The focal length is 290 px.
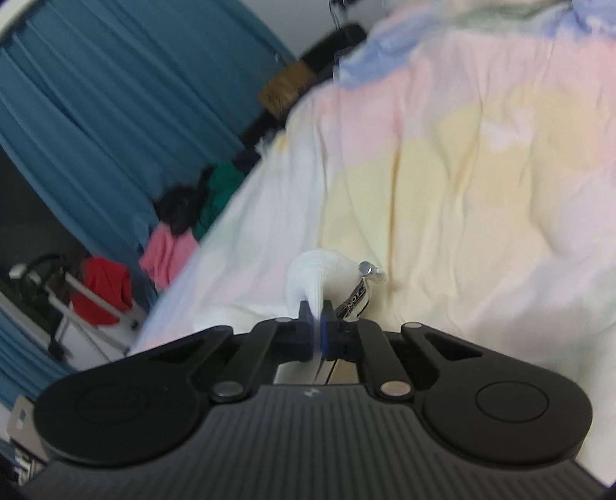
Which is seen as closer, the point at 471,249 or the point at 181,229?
the point at 471,249

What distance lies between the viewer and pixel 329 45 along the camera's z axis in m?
1.238

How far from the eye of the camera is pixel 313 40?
1.407 meters

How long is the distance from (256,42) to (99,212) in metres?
1.397

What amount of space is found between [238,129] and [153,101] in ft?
1.772

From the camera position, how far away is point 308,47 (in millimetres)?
1491

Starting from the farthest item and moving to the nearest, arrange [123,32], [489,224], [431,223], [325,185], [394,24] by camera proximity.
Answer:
[123,32]
[394,24]
[325,185]
[431,223]
[489,224]

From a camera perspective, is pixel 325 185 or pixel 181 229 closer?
pixel 325 185

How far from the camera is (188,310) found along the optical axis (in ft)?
1.362

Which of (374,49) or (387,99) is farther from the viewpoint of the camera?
(374,49)

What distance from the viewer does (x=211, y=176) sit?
1.181m

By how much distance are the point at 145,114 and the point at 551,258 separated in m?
1.708

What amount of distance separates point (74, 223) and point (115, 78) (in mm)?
817

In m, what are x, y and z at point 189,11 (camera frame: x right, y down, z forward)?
(-0.765, -1.407, 1.221)

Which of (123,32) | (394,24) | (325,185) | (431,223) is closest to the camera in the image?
(431,223)

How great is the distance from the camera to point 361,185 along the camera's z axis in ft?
1.046

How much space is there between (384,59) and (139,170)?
1.343 m

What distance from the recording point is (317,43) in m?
1.298

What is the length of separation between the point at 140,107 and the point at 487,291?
5.555ft

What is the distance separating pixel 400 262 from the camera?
231 millimetres

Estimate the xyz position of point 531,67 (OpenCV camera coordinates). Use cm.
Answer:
(26.7, -21.3, 22.8)

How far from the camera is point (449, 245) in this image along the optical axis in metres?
0.209

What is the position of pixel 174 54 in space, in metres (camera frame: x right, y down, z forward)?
(-0.807, -1.075, 1.257)
